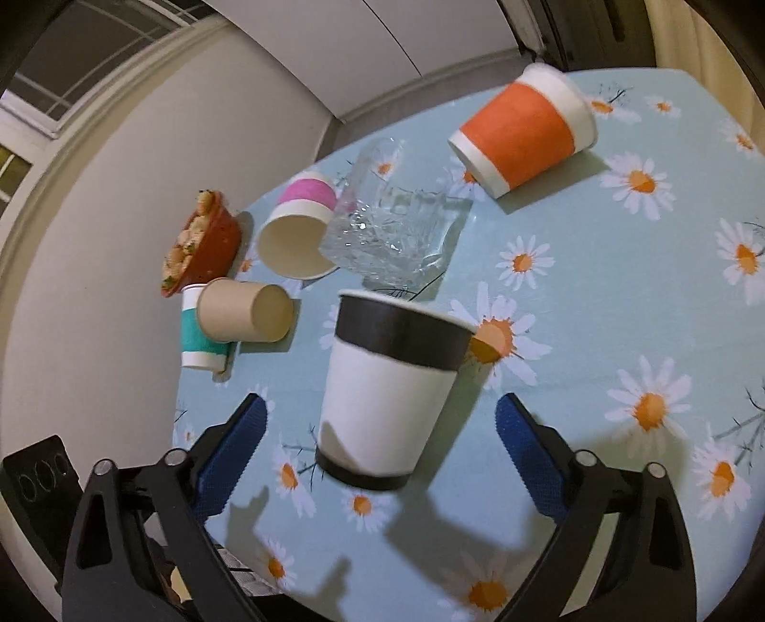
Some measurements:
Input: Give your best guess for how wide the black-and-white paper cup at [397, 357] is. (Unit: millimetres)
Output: Roughly 57 millimetres.
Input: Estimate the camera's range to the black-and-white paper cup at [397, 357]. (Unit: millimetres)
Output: Roughly 119 millimetres.
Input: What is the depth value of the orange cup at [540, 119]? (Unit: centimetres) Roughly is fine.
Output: It's 12 centimetres away.
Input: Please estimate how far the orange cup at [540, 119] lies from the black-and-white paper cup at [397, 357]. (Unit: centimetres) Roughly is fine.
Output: About 16 centimetres, straight-line.
